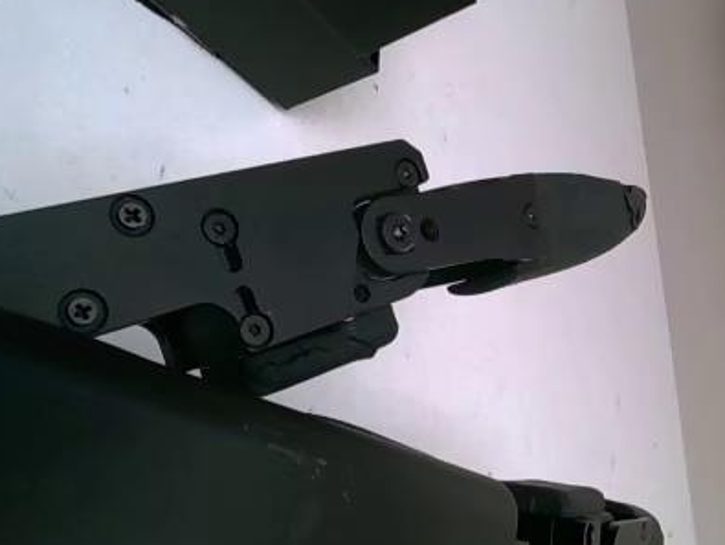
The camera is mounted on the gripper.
Give me the range from the camera to the spot at pixel [211, 259].
A. 6 inches B. 3 inches C. 10 inches D. 2 inches
-> B
Depth to the spot at pixel [691, 289], please.
A. 23 inches B. 73 inches C. 13 inches D. 41 inches
-> A
What's the distance from my viewpoint to the spot at pixel [144, 140]?
A. 5 inches B. 8 inches
-> B
So which is further, the spot at pixel [691, 178] or the spot at pixel [215, 28]?
A. the spot at pixel [691, 178] B. the spot at pixel [215, 28]
-> A
In this picture, how far from the camera is the spot at pixel [612, 142]?
A. 10 inches B. 22 inches
-> B
Report the depth value at the spot at pixel [184, 44].
A. 15 inches B. 8 inches C. 45 inches D. 26 inches
-> B
